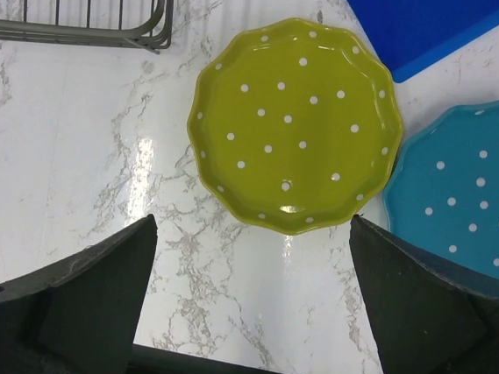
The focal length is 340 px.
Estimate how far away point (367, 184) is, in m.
0.32
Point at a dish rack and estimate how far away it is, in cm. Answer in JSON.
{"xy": [77, 4], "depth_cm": 33.5}
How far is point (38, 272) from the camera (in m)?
0.09
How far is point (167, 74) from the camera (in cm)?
33.6
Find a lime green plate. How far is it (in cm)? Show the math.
Position in the image: (295, 122)
Opposite edges: (269, 26), (322, 226)
Size in pixels = √((322 − 269)² + (226 − 26)²) = 207 px
Physical size ≈ 18.9 cm
Distance from the camera = focal length × physical size ÷ size in pixels = 340 × 18.9 ÷ 207 = 31.0 cm
